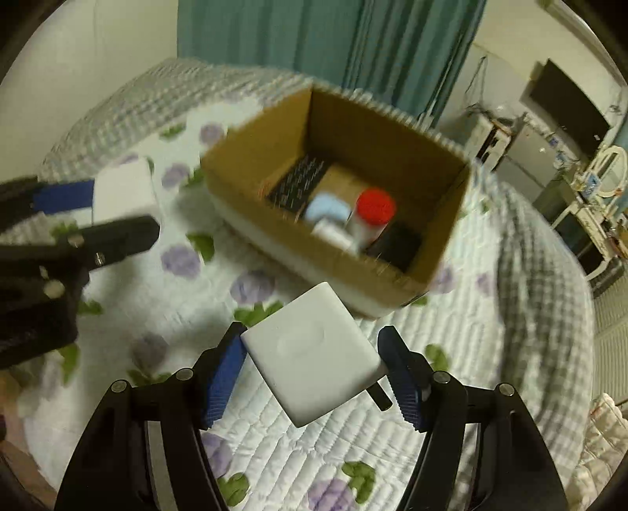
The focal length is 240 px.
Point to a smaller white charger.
(314, 354)
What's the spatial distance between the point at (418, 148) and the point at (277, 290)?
23.3 centimeters
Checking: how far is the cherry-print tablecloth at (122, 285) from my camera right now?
I can't tell, because I don't see any cherry-print tablecloth.
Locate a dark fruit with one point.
I don't see a dark fruit.
